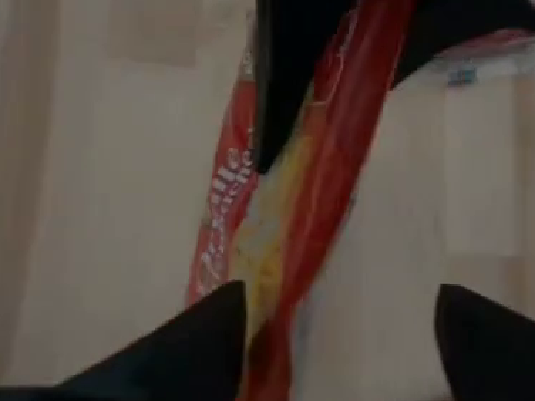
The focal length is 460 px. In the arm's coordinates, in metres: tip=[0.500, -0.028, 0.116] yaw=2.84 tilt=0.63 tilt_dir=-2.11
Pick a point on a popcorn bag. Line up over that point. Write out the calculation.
Popcorn bag: at (276, 212)
Going straight down, the gripper lands at: (287, 328)
Offset right in the image ~ -0.019 m
Offset up in the image ~ 0.020 m
Image right, in the arm's axes = (cos(yaw), sin(yaw)) = (cos(2.84), sin(2.84)) = (-0.955, 0.297)
Image up, in the arm's axes = (-sin(yaw), cos(yaw)) = (-0.297, -0.955)
Move = offset right * image right + offset up * image up = -0.019 * (-0.955, 0.297) + 0.020 * (-0.297, -0.955) = (0.012, -0.025) m
Goal = tip + move = (0.500, -0.028) + (0.012, -0.025) = (0.512, -0.053) m
Distance to move = sqrt(0.012**2 + (-0.025)**2) = 0.028 m
Lined up to begin with (within 0.02 m)? 0.028 >= 0.02, so no
